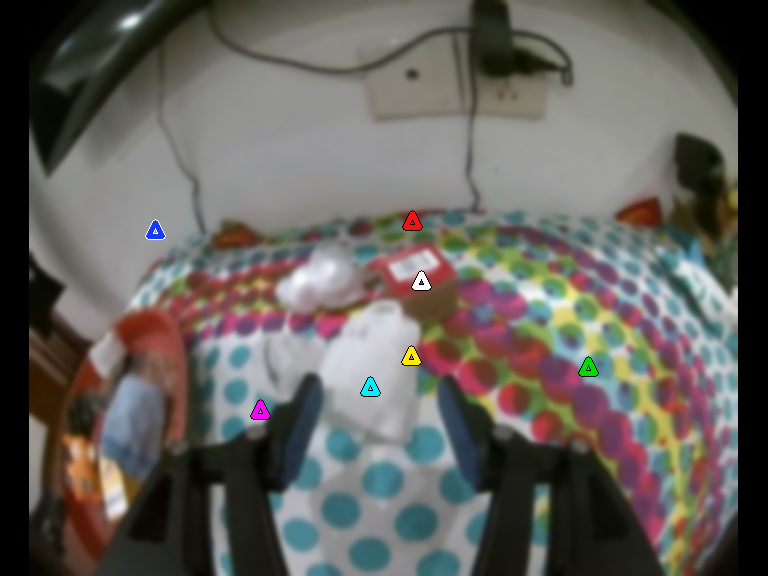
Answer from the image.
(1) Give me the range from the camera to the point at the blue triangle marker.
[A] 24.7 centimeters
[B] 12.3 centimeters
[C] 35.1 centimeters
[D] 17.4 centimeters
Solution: C
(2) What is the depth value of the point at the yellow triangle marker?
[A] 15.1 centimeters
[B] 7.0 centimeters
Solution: A
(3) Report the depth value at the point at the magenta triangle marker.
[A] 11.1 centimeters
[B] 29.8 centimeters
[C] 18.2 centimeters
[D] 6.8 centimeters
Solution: C
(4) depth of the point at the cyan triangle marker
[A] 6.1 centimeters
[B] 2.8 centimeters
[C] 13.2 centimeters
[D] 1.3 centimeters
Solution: C
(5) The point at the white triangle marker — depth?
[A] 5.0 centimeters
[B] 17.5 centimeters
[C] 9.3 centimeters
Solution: B
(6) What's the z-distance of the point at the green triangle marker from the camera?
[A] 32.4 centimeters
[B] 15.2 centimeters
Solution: B
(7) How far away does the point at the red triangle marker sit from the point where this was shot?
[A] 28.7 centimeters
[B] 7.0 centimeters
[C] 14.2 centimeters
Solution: A
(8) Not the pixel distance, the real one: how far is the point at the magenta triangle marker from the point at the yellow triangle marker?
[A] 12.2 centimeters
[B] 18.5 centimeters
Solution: A
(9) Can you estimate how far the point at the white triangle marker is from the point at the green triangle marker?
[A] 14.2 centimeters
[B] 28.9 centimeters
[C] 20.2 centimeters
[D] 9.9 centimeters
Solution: A
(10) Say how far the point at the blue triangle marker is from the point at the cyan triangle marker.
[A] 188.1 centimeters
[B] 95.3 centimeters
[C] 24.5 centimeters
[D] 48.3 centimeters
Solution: D
